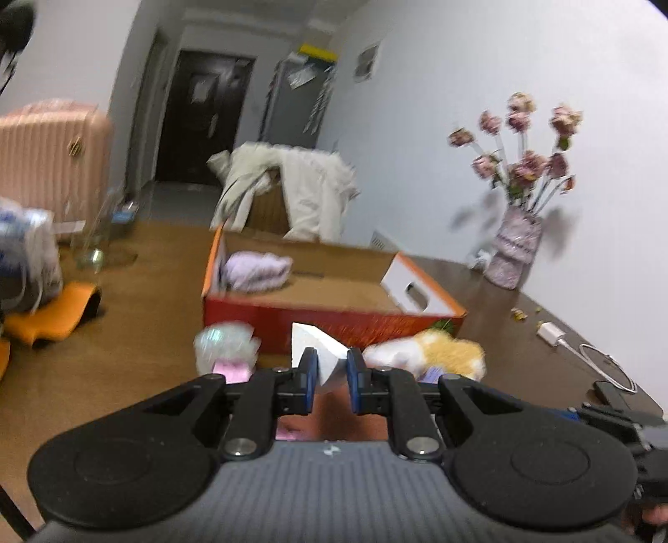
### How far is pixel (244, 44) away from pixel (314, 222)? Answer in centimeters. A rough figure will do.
Around 413 cm

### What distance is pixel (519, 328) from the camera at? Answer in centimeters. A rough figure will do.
Around 58 cm

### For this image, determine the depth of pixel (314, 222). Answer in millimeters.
Around 1209 mm

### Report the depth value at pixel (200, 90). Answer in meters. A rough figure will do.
Around 3.65 m

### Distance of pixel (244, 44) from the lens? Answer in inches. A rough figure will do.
Around 137 in

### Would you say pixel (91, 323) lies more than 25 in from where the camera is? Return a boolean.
False

